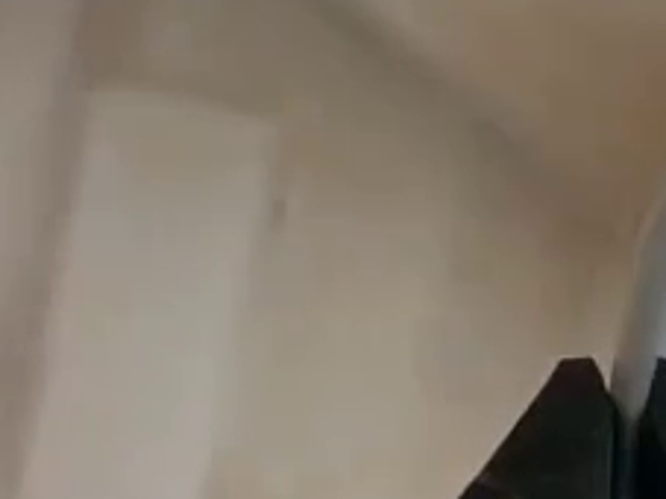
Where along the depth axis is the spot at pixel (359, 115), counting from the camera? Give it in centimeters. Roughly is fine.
approx. 23 cm
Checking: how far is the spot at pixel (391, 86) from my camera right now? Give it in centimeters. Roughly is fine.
approx. 23 cm
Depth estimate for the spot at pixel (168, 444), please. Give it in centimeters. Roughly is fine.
approx. 25 cm
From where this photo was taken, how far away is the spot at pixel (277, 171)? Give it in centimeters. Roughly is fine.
approx. 23 cm
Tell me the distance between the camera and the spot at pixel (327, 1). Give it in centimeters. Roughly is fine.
approx. 22 cm
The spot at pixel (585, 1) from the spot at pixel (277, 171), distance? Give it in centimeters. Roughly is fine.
approx. 8 cm
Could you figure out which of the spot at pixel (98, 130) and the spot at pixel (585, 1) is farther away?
the spot at pixel (98, 130)
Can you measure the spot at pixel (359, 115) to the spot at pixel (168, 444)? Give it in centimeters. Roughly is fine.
approx. 9 cm
